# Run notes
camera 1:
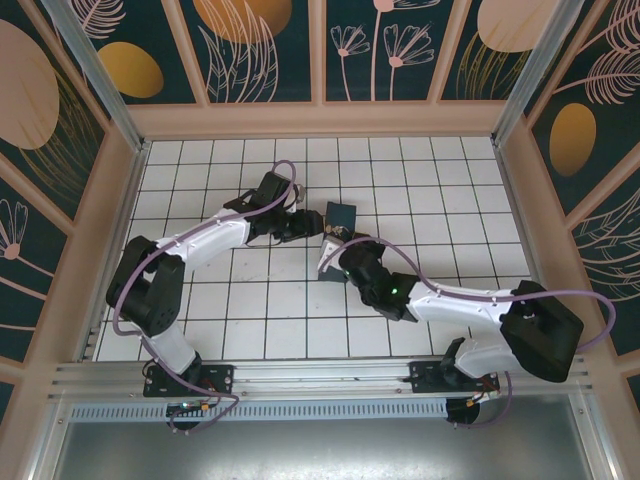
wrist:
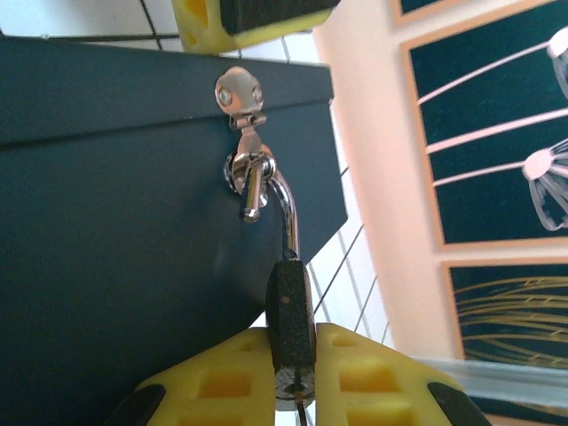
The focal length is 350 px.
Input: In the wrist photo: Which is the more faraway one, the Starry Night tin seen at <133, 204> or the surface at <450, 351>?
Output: surface at <450, 351>
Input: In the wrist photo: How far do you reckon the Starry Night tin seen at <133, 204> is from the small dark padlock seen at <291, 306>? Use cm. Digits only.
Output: 4.2
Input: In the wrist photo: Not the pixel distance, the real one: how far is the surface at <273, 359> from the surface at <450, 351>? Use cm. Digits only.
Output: 69.8
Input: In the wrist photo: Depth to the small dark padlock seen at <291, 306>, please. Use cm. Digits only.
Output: 8.3
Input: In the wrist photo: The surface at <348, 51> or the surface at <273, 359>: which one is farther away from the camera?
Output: surface at <348, 51>
